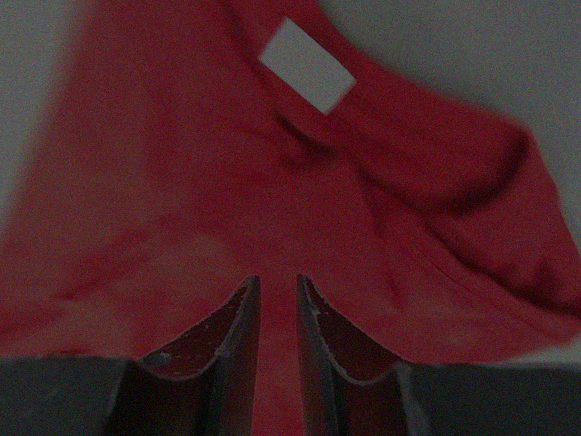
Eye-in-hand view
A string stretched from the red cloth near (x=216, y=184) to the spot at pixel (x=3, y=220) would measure 17.9 cm.
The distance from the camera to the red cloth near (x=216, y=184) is 19.1 cm.
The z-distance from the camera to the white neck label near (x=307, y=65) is 15.9 cm.
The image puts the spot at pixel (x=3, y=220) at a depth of 26.6 cm.
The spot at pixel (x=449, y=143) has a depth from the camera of 15.6 cm.
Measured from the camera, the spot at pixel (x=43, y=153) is 22.4 cm away.
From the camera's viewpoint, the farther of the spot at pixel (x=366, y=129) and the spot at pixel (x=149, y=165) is the spot at pixel (x=149, y=165).
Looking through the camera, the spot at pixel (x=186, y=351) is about 7.7 cm away.
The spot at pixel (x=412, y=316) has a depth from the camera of 18.1 cm.
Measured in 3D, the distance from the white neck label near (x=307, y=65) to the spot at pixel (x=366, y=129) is 3.5 cm.
